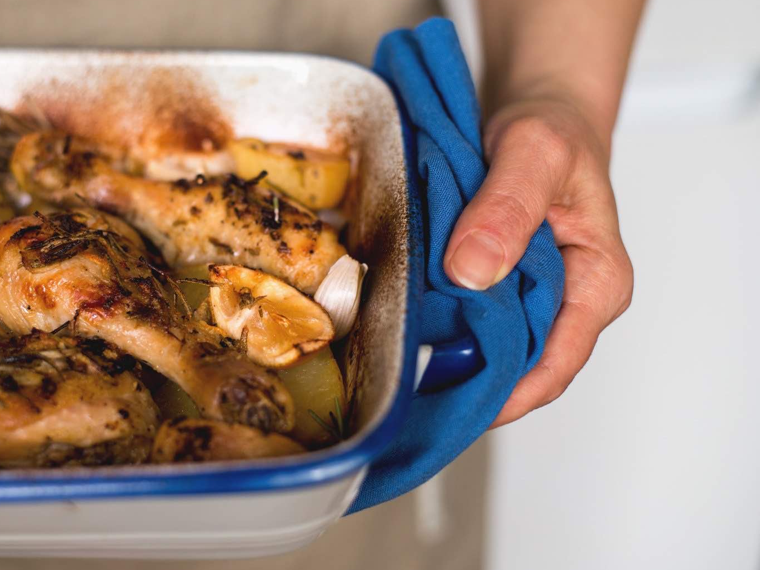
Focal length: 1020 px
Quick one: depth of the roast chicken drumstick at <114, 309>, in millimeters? Around 344 millimeters
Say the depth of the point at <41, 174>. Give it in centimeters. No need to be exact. Around 41 centimeters
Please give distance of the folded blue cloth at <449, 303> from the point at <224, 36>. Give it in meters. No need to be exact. Around 0.24 meters
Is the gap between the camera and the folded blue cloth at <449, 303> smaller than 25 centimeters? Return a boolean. False
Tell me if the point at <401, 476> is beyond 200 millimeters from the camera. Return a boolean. True
